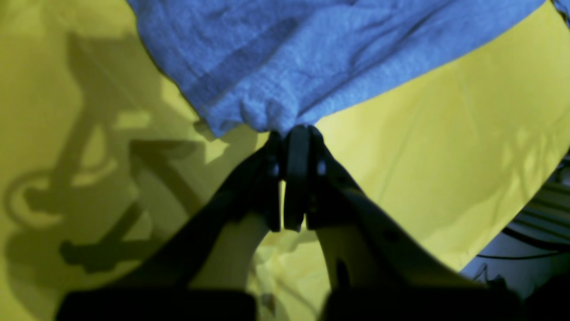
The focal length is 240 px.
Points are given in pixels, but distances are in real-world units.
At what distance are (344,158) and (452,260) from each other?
173 millimetres

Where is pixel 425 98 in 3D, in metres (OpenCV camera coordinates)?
(0.121, -0.058, 0.215)

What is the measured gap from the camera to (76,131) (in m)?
0.140

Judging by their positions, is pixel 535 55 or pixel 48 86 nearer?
pixel 48 86

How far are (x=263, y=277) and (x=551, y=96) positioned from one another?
14.65 inches

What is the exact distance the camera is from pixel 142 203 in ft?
0.506

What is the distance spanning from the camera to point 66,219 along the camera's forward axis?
14.5 centimetres

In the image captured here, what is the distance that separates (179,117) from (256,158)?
0.271 feet

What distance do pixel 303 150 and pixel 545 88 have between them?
338 millimetres

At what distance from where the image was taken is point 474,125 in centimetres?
23.7

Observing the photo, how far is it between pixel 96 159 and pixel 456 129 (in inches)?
11.43

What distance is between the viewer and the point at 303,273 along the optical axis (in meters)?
0.196

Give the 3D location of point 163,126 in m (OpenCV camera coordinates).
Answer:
(-0.079, -0.023, 0.151)

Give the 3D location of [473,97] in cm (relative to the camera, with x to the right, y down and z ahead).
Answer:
(17.7, -6.3, 23.1)

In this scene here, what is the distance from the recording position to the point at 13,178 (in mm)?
135

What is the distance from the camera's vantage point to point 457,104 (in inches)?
8.92

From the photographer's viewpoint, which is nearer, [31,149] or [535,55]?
[31,149]

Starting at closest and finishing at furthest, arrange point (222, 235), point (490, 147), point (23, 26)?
point (222, 235) → point (23, 26) → point (490, 147)

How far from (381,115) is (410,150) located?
45 millimetres

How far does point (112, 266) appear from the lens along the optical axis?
156mm

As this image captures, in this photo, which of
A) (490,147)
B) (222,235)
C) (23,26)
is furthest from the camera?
(490,147)

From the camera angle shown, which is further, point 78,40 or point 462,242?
point 462,242

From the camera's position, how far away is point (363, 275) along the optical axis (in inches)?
2.64
